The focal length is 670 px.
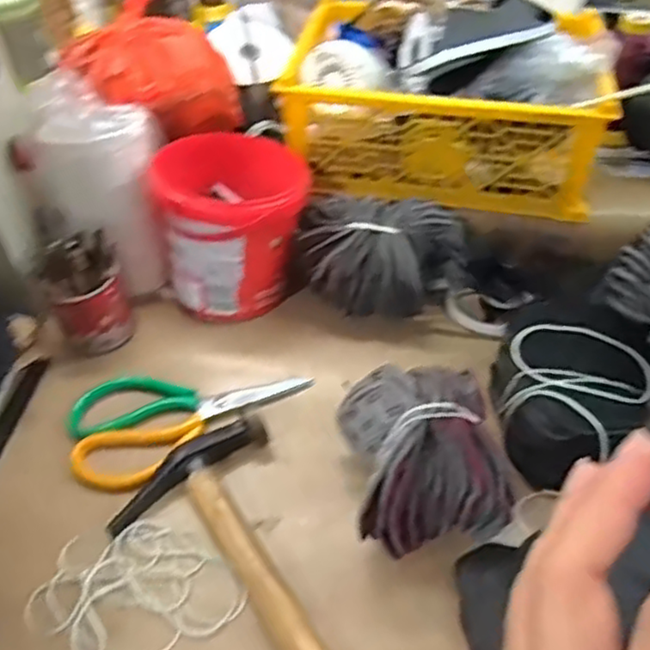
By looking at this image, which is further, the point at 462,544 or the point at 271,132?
the point at 271,132

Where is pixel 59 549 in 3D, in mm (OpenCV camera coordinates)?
(-186, 158, 473)

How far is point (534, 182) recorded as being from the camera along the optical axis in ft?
1.926

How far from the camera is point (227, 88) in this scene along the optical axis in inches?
25.38

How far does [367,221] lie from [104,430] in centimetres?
27.3

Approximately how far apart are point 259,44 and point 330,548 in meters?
0.499

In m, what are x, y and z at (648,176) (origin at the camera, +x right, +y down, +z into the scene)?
(0.312, -0.143, 0.648)

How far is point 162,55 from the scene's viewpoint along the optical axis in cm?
59.3

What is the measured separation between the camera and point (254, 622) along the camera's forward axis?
1.437 feet

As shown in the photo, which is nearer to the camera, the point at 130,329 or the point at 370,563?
the point at 370,563

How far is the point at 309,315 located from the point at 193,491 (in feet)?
0.623

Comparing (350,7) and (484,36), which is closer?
(484,36)

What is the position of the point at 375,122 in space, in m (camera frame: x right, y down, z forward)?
(0.043, -0.174, 0.579)

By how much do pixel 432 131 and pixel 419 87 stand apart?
0.060 m

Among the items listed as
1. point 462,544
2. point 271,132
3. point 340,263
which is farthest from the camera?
point 271,132

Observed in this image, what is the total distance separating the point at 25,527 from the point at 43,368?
14.3cm

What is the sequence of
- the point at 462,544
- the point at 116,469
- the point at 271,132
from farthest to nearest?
1. the point at 271,132
2. the point at 116,469
3. the point at 462,544

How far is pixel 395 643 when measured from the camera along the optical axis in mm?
426

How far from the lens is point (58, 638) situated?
0.432 m

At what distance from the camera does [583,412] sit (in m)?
0.446

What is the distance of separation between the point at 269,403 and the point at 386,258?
154 mm

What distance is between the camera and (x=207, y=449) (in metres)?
0.501

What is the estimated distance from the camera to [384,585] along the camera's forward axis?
0.454 metres
